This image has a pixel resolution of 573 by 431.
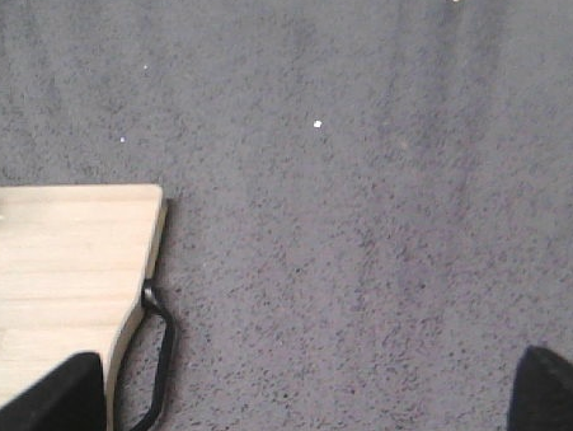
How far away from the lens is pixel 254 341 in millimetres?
353

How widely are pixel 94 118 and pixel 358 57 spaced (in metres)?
0.241

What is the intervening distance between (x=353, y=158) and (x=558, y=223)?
0.152 metres

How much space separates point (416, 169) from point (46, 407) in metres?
0.393

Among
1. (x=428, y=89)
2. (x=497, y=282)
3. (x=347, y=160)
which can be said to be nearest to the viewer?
(x=497, y=282)

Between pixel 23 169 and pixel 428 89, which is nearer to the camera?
pixel 23 169

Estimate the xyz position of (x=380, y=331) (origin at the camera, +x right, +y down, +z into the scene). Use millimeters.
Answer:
(54, 67, 354)

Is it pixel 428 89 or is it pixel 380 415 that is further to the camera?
pixel 428 89

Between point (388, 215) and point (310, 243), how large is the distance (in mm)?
60

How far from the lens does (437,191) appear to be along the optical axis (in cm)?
43.9

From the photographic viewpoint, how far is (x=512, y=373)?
0.331 metres

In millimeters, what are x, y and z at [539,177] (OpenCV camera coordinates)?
(184, -28, 446)

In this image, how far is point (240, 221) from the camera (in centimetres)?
42.4

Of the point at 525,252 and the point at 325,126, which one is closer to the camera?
the point at 525,252

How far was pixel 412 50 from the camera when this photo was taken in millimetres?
586

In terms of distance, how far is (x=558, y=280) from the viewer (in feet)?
1.231

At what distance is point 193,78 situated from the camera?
56.2 cm

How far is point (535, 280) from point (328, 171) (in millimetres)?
165

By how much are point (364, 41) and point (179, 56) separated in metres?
0.176

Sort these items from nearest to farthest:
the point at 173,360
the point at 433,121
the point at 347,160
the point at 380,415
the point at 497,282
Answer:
the point at 380,415, the point at 173,360, the point at 497,282, the point at 347,160, the point at 433,121

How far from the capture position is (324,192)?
443mm

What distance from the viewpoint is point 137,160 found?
477 mm

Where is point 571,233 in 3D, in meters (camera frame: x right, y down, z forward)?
(0.188, 0.012, 0.403)
